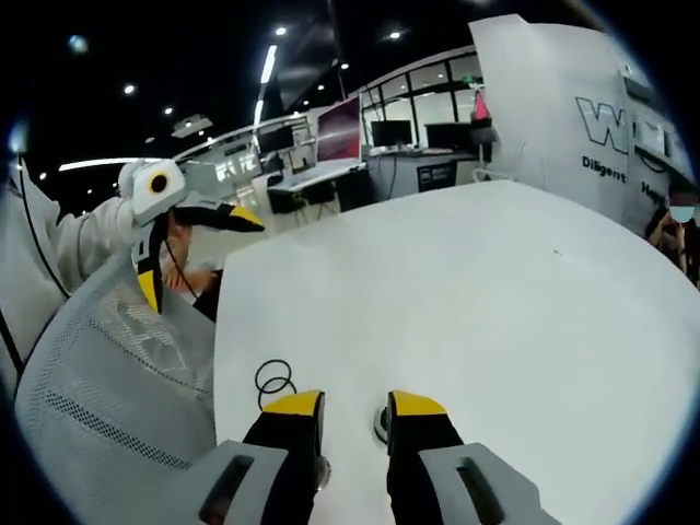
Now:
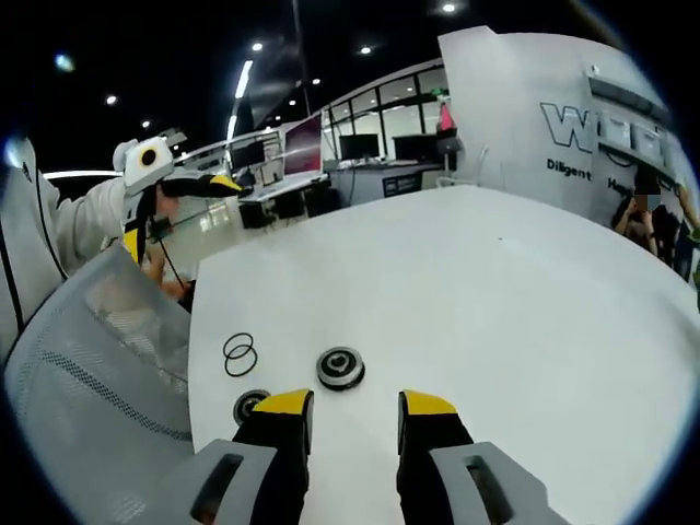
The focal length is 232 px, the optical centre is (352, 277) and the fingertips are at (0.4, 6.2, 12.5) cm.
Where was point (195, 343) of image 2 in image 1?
[220, 346]
